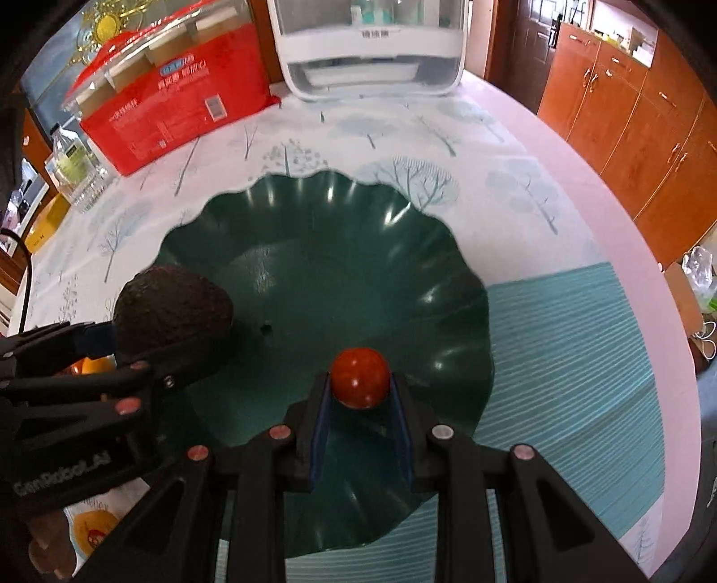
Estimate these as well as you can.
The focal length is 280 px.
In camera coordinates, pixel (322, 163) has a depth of 9.1 inches.
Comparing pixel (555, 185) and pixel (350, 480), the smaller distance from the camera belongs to pixel (350, 480).
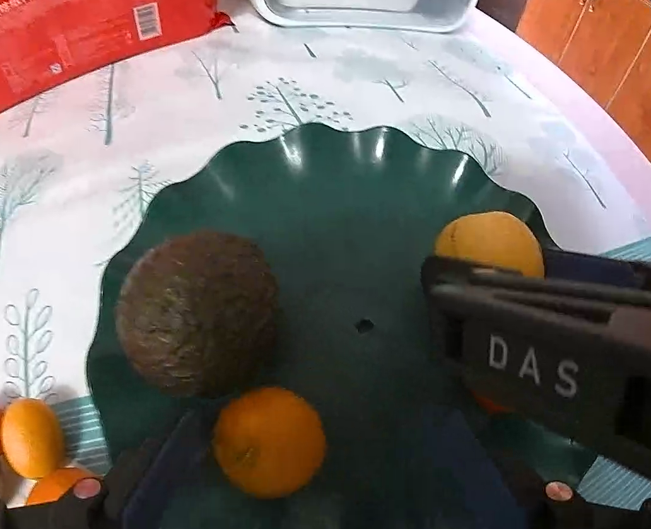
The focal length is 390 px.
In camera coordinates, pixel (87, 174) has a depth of 8.9 inches.
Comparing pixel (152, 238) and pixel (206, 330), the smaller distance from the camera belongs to pixel (206, 330).
